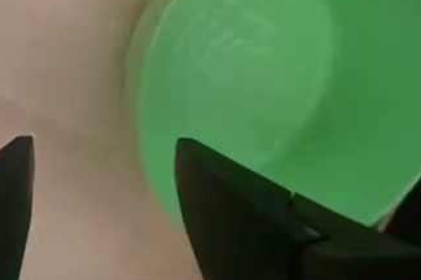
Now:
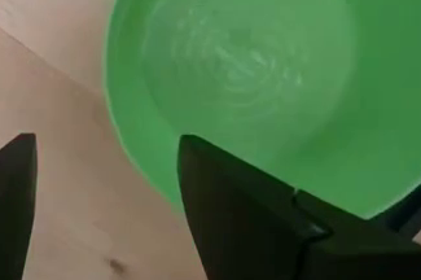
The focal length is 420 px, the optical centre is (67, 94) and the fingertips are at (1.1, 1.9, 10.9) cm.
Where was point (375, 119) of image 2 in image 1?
[365, 118]
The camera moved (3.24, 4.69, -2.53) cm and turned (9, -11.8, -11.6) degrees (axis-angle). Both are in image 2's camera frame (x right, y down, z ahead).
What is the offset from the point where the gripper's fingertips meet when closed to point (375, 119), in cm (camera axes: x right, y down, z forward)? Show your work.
Same point in image 1: (365, 118)
Lens distortion: small
Without the rotation = (365, 118) rotated by (-9, 11.8, 11.6) degrees = (513, 282)
Parallax in y = 282 − 119 = 163 px
Pixels from centre = 282 − 94 = 188 px
Depth = (focal length × move down − pixels from centre × move ahead) / parallax = (420 × 4.69 − 188 × (-2.53)) / 163 = (1969.8 − (-475.64)) / 163 = 2445.44 / 163 = 15.0 cm
Right of the camera = (x − centre x) × depth / focal length = (375 − 67) × 15.0 / 420 = 11.0 cm
Down from the camera = (y − centre y) × depth / focal length = (119 − 94) × 15.0 / 420 = 0.9 cm
From the fingertips = (right, down, depth) − fingertips = (11.0, 0.9, 15.0) − (1.1, 1.9, 10.9) = (9.9, -1.0, 4.1) cm
Between the fingers? no
